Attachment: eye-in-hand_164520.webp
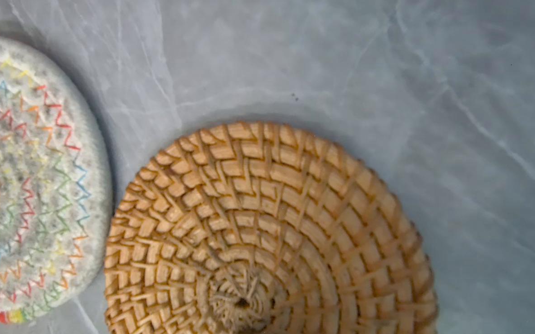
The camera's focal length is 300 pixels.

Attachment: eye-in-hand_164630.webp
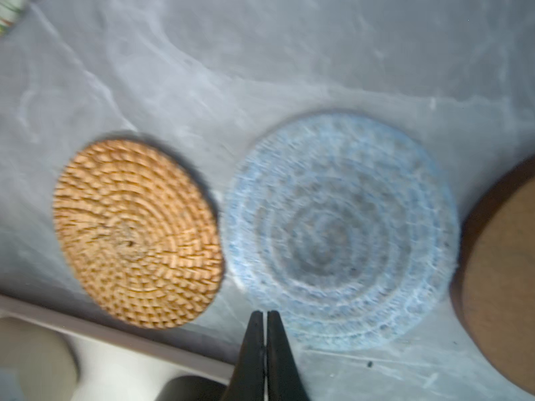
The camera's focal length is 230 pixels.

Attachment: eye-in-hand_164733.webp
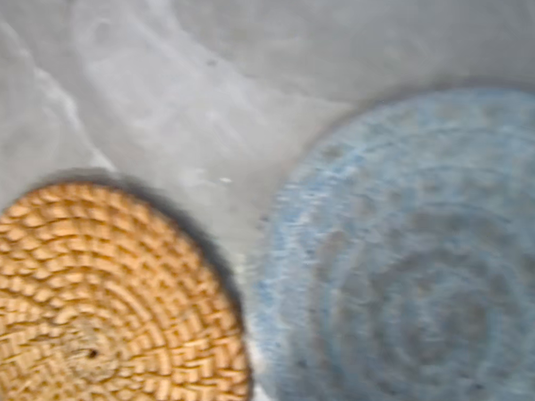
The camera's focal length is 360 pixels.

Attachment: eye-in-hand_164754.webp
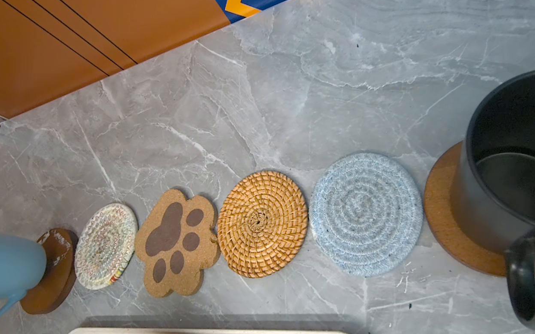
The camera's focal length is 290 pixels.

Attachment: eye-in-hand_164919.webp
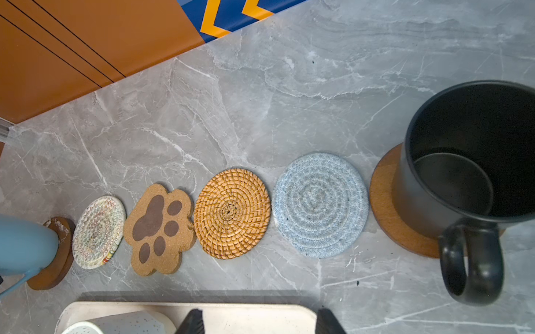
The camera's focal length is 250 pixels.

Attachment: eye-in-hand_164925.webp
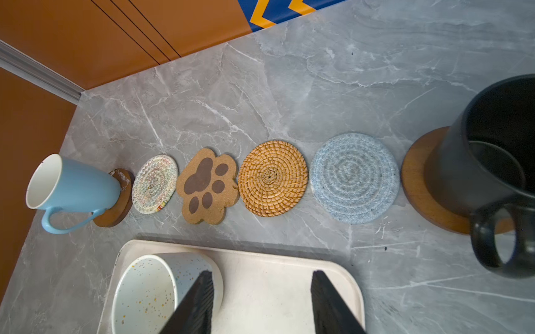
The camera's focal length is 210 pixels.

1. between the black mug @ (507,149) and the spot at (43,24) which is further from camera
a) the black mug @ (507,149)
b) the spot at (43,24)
b
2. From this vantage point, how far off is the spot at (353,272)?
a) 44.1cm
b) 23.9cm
b
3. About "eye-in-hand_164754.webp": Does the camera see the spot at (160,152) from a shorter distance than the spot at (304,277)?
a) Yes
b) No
b
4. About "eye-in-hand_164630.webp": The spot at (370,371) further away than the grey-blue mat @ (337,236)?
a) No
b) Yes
b
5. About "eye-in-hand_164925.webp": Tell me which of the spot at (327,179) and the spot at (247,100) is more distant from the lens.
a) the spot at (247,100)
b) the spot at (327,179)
a
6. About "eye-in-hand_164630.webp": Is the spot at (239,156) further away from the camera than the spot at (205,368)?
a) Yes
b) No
b
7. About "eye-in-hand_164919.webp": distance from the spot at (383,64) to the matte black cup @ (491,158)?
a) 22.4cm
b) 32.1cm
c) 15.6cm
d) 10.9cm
c
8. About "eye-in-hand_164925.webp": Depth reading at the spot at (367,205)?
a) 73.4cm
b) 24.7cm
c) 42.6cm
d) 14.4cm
b
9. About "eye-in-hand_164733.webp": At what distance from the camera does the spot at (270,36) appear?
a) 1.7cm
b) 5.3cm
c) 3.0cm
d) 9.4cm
d
